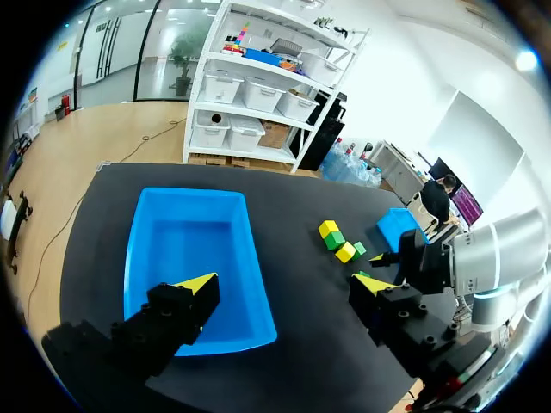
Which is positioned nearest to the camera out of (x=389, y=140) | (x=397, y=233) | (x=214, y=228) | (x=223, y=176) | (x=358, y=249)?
(x=214, y=228)

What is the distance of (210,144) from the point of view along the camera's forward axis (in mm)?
1403

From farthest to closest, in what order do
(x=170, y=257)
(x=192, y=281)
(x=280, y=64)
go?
(x=280, y=64) > (x=170, y=257) > (x=192, y=281)

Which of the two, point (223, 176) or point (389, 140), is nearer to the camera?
point (223, 176)

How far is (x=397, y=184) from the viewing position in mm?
2620

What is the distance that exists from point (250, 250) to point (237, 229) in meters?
0.071

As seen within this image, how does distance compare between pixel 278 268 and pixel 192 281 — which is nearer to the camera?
pixel 192 281

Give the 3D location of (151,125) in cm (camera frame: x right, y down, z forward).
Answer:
(-152.9, -98.7, 151.4)

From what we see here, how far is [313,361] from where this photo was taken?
0.211 meters

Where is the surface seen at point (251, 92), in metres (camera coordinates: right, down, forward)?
(-0.247, -0.905, 1.166)

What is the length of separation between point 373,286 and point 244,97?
1586 mm

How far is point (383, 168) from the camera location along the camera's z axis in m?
2.766

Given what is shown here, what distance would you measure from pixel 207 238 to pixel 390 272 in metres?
0.459

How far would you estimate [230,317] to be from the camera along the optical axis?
0.725ft

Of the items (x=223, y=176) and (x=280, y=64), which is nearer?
(x=223, y=176)

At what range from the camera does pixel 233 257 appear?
0.946 ft

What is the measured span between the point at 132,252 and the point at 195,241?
12.4 centimetres

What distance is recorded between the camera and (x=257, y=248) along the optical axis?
32.2 centimetres

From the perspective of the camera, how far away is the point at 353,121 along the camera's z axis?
6.715ft

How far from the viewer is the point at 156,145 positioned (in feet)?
4.436

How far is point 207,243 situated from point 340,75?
1.621 m

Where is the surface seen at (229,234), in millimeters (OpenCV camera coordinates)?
(-98, 43, 314)

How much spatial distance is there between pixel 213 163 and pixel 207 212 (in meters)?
1.375
